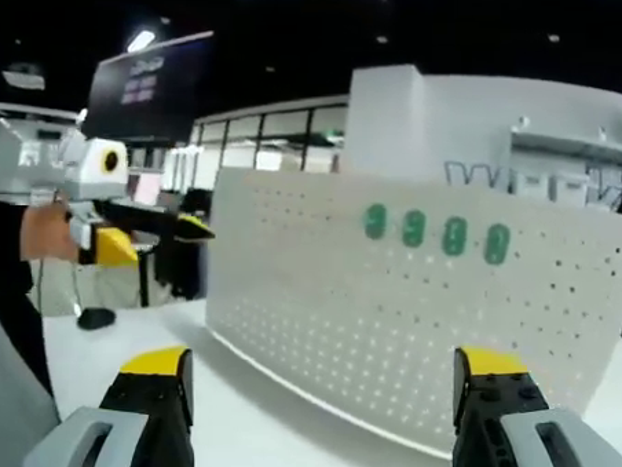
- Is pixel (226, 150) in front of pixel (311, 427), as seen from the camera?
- nope
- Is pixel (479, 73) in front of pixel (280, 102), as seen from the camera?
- yep
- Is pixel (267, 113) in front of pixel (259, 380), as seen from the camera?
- nope
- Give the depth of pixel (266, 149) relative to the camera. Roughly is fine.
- about 4.6 m
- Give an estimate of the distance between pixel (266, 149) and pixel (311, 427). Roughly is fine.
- about 4.6 m
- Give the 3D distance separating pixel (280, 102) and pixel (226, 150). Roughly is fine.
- about 1.5 m
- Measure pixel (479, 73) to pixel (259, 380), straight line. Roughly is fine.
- about 3.0 m
